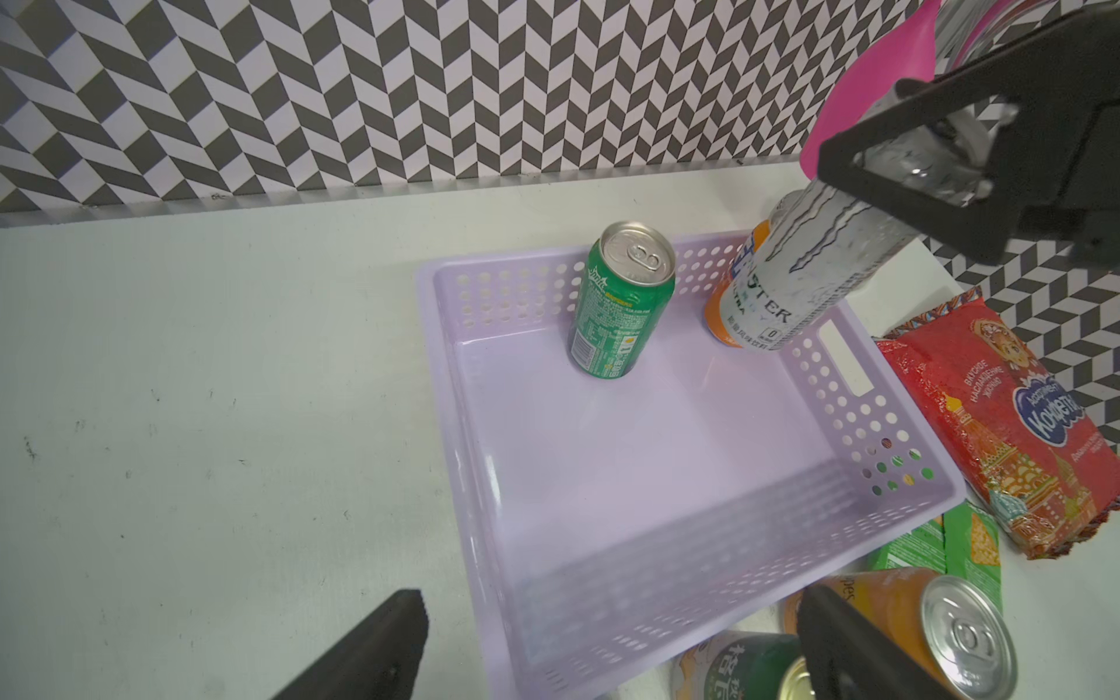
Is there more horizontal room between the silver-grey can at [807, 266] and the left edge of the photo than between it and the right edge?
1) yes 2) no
1)

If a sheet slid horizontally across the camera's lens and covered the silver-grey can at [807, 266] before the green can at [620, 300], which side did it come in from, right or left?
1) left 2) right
2)

